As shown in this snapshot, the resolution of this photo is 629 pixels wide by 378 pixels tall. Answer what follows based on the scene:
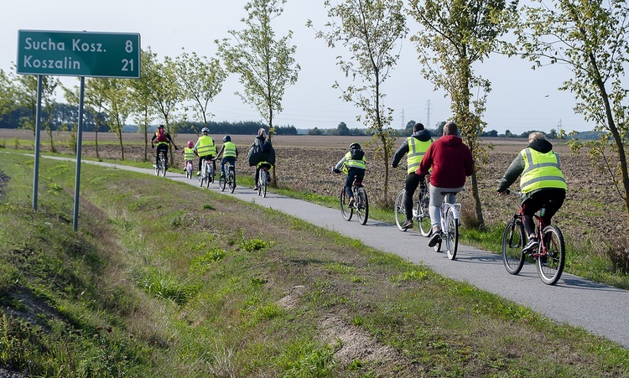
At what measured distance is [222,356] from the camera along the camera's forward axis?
6680 millimetres

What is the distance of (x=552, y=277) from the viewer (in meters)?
8.25

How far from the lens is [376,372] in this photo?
5422mm

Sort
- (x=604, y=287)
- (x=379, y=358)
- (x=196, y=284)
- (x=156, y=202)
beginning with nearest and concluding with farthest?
(x=379, y=358) < (x=604, y=287) < (x=196, y=284) < (x=156, y=202)

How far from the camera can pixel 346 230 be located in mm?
13344

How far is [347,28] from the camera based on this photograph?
61.2ft

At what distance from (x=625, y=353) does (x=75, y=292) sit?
5714 mm

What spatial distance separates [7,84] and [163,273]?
48.2m

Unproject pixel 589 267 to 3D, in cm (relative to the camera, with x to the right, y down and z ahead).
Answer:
(401, 115, 959)

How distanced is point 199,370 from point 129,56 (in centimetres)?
665

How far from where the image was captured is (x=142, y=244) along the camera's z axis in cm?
1330

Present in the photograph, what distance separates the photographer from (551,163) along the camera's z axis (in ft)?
27.6

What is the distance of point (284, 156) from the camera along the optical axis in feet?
195

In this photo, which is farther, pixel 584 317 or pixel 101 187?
pixel 101 187

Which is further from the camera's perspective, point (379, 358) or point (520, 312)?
point (520, 312)

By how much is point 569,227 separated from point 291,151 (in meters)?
53.6

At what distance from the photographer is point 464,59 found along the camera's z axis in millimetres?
13609

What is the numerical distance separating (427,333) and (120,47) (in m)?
7.80

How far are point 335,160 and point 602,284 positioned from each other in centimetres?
4500

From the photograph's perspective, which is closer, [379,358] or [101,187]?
[379,358]

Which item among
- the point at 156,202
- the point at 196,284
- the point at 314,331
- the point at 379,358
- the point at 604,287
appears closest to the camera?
the point at 379,358

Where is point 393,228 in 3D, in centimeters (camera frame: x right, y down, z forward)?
(167, 83, 1389)

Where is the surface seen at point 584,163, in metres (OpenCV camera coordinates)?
(18.99, -1.83, 46.19)
